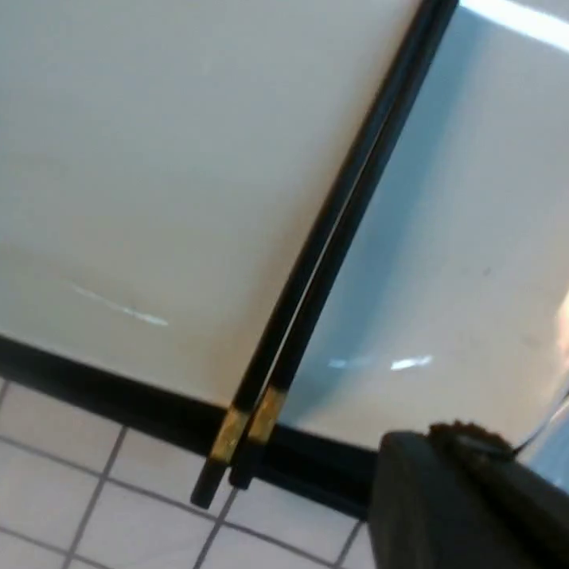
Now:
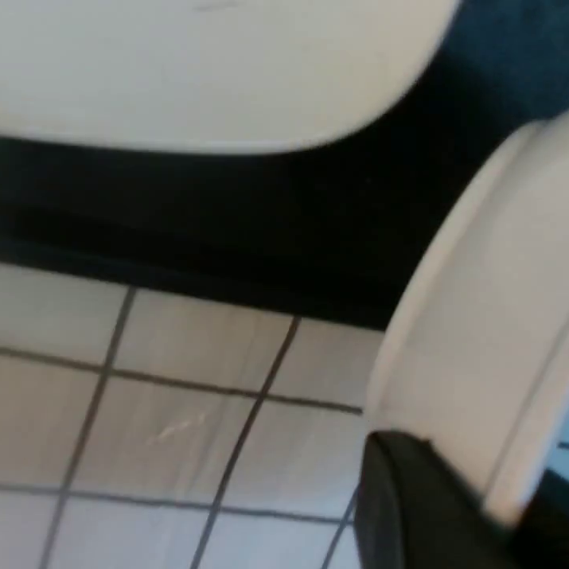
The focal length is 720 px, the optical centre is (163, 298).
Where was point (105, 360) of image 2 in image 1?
[338, 564]
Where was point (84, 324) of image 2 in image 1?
[328, 538]
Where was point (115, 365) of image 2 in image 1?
out of view
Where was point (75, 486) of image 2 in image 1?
out of view
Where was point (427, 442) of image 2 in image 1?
on the gripper
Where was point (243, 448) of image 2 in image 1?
out of view
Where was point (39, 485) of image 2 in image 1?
out of view
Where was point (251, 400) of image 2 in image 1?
out of view
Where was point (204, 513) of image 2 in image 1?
out of view
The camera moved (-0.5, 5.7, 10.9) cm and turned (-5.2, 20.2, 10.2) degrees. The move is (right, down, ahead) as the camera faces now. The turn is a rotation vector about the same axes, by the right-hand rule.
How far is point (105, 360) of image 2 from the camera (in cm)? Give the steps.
In image 1: (338, 564)
Lens distortion: small
Without the rotation = (338, 564) rotated by (5.2, -20.2, -10.2) degrees = (117, 474)
Parallax in y = 474 - 360 = 114 px
Pixels from centre = 474 - 298 = 176 px
Depth = (focal length * move down - pixels from centre * move ahead) / parallax = (720 * 5.7 - 176 * 10.9) / 114 = (4104 - 1918.4) / 114 = 2185.6 / 114 = 19.2 cm
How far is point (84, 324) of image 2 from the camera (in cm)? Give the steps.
In image 1: (328, 538)
Lens distortion: small
Without the rotation = (328, 538) rotated by (5.2, -20.2, -10.2) degrees = (103, 453)
Parallax in y = 453 - 324 = 129 px
Pixels from centre = 453 - 298 = 155 px
Depth = (focal length * move down - pixels from centre * move ahead) / parallax = (720 * 5.7 - 155 * 10.9) / 129 = (4104 - 1689.5) / 129 = 2414.5 / 129 = 18.7 cm
